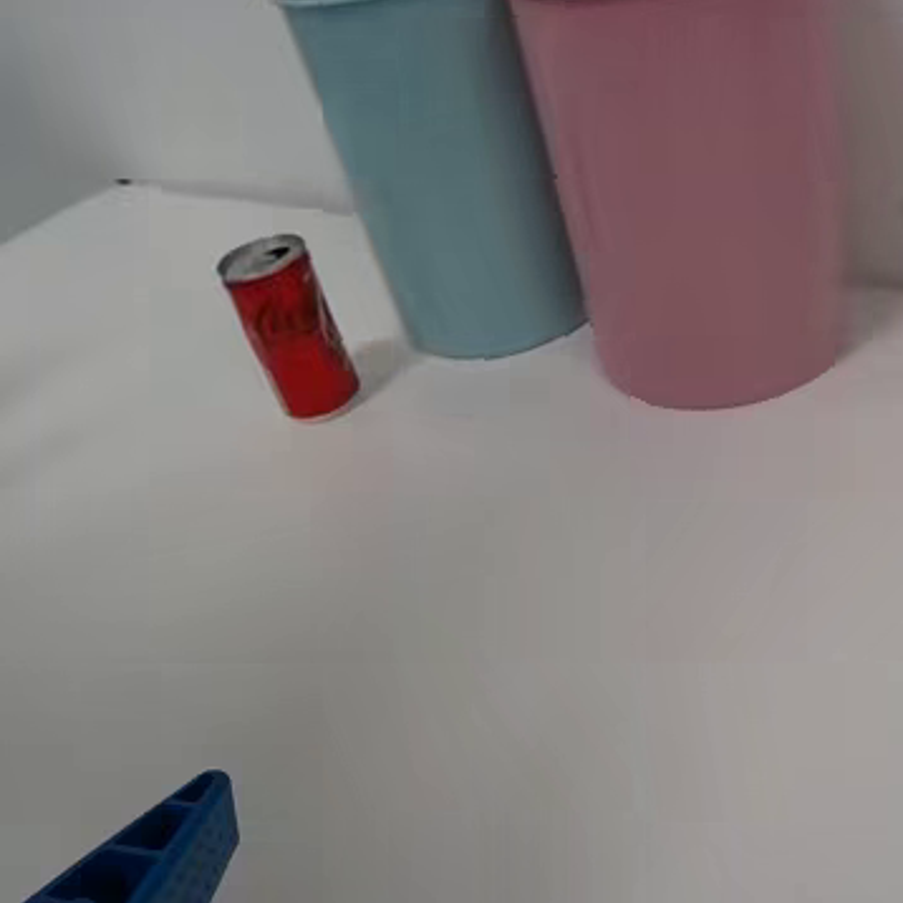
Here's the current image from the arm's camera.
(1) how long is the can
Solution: 4.5 in
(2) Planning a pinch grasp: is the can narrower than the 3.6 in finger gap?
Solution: yes
